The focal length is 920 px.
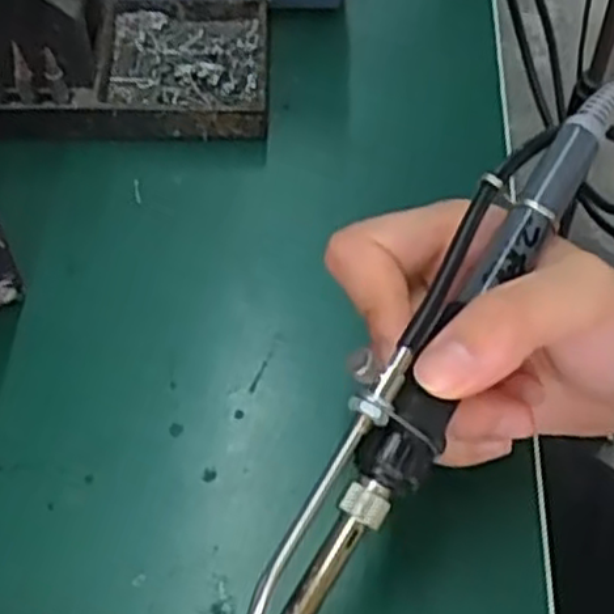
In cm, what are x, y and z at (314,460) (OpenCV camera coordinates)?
(0.3, 5.0, 30.0)

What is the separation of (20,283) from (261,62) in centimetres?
14.0

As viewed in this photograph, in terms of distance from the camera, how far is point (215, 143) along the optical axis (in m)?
0.380

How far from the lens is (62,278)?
0.341 metres

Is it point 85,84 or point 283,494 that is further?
point 85,84

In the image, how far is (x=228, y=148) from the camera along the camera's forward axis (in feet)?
1.245

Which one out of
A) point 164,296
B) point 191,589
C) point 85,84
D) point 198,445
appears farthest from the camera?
point 85,84

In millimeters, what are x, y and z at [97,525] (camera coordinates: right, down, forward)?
(-65, 68, 284)

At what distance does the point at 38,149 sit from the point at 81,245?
0.053m

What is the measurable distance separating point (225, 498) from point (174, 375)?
0.164 ft

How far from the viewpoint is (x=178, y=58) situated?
40.5 centimetres

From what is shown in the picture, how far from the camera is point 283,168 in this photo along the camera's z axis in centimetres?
37.8

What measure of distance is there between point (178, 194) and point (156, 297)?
51 mm

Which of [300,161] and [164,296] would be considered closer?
[164,296]

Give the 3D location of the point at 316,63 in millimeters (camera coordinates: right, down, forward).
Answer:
(4, -110, 418)

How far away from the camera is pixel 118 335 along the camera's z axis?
0.328m

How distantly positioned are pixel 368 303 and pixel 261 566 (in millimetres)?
91

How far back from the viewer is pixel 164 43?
410mm

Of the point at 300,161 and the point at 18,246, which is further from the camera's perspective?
the point at 300,161

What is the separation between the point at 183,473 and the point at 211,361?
43 mm

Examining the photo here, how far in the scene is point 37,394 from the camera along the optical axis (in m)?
0.313

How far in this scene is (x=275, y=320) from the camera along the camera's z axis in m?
0.331

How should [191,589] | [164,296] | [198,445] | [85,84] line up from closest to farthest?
[191,589] → [198,445] → [164,296] → [85,84]
